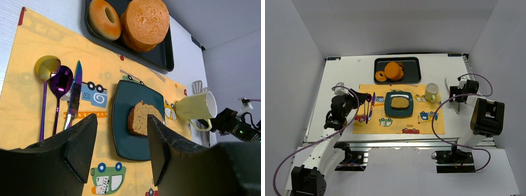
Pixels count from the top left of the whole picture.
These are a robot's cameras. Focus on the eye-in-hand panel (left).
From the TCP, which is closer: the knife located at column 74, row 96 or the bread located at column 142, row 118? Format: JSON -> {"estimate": "knife"}
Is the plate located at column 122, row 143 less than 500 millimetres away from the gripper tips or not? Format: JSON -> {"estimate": true}
